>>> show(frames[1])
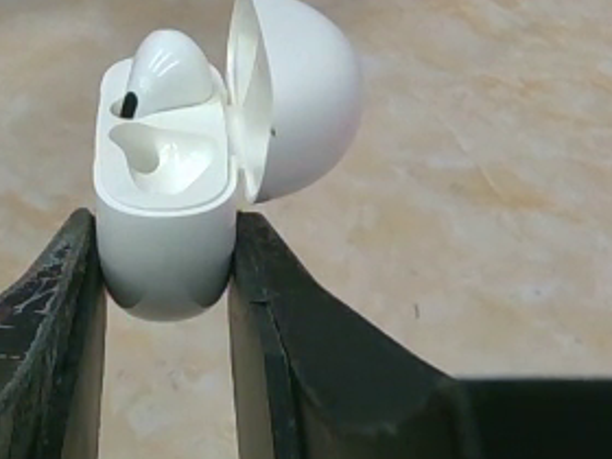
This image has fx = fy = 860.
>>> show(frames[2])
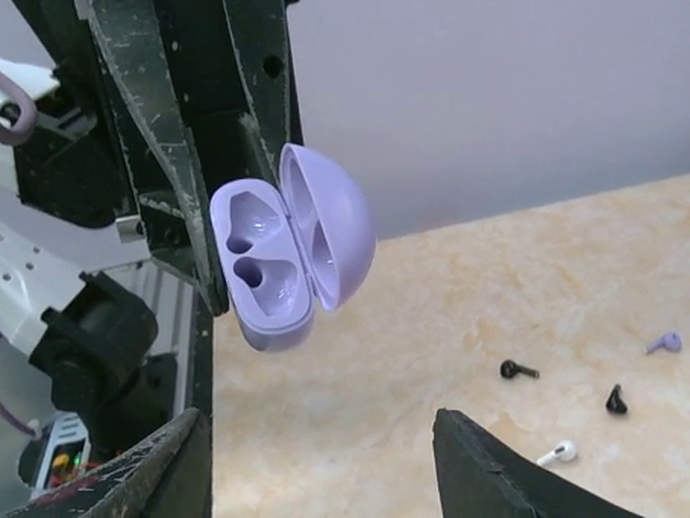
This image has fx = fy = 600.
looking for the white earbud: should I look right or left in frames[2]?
right

